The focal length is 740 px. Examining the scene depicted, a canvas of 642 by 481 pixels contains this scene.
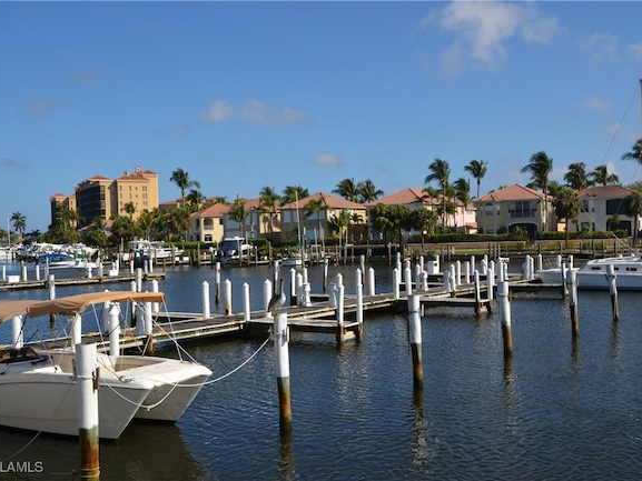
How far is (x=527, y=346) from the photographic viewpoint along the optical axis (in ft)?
92.0

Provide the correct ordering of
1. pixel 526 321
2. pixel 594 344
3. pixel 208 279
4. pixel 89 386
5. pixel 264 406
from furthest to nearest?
pixel 208 279
pixel 526 321
pixel 594 344
pixel 264 406
pixel 89 386

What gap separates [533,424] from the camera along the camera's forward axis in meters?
17.9

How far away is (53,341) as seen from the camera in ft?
76.6

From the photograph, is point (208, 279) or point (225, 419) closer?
point (225, 419)

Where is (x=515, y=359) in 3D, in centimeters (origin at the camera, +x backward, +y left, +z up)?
(-2545, -674, -412)

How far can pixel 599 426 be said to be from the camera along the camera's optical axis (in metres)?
17.7

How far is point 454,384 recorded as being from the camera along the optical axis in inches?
860

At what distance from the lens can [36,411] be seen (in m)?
17.1

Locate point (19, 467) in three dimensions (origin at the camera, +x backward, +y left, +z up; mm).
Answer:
(-15778, 6464, -4867)

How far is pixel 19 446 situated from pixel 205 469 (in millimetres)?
4677

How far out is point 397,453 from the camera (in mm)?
16123

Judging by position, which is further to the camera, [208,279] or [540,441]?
[208,279]

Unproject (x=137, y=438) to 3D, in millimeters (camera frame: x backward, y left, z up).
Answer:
(-17284, 4312, -4653)

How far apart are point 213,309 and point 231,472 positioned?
29.3 m

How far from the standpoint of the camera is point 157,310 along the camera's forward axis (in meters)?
28.2

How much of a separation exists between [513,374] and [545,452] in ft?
23.7

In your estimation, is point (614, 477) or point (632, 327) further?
point (632, 327)

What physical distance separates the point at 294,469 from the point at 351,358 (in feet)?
36.3

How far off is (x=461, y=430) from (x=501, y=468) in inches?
97.4

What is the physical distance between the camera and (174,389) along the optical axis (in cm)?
1738

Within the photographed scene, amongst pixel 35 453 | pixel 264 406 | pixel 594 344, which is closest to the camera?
pixel 35 453

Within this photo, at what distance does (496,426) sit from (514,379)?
4979 millimetres
